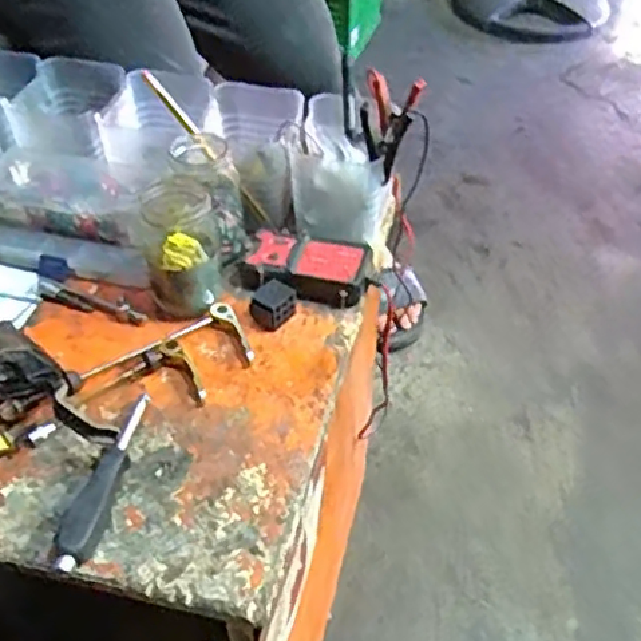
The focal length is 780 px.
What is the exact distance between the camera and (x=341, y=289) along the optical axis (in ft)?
2.173

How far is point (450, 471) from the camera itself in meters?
1.113

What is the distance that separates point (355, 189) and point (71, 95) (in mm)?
316

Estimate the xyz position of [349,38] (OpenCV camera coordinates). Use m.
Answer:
(0.070, -0.663, 1.866)

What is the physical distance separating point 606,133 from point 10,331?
152.6 centimetres

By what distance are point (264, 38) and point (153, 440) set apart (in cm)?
64.4

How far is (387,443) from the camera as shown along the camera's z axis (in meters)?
1.148

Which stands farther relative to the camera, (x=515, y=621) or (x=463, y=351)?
(x=463, y=351)

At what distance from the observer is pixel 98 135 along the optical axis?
28.58 inches

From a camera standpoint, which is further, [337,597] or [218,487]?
[337,597]

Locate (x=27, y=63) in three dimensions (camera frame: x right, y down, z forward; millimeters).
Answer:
(-286, -250, 783)

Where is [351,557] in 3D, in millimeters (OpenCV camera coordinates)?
(41, 316, 1021)

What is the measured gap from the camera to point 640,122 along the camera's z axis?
1.802 metres

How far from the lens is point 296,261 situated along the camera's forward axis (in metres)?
0.675

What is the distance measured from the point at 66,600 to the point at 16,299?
11.94 inches

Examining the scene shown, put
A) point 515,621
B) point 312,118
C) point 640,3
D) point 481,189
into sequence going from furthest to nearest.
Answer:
1. point 640,3
2. point 481,189
3. point 515,621
4. point 312,118

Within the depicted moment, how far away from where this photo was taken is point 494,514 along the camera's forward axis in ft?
3.501

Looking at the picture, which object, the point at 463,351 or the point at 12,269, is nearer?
the point at 12,269

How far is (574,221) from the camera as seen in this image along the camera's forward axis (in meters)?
1.524

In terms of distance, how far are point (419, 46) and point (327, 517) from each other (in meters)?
1.478

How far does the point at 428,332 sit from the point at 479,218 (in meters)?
0.359

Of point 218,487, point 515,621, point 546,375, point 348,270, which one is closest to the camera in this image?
point 218,487

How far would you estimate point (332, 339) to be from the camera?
2.125 ft
